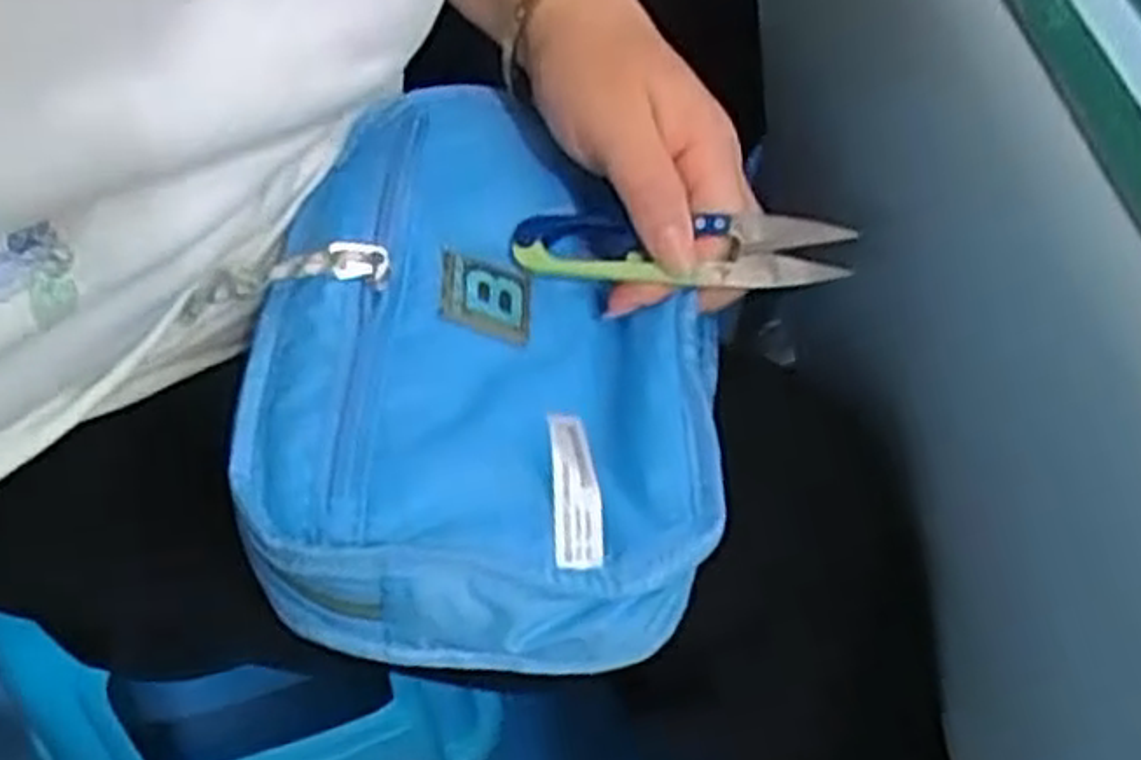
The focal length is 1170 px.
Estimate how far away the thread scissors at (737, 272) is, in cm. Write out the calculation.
Edges: (510, 245), (857, 239)
Real span across the line of sight: about 12.5 cm
Span in pixels = sqrt((857 - 510)^2 + (245 - 239)^2) = 347 px
Depth = focal length * real span / span in pixels = 1170 * 12.5 / 347 = 42.1 cm
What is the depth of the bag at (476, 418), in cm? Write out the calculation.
Edges: (476, 86), (476, 673)
Real span across the line of sight: about 21.7 cm
Span in pixels = 673 - 86 = 587 px
Depth = focal length * real span / span in pixels = 1170 * 21.7 / 587 = 43.3 cm
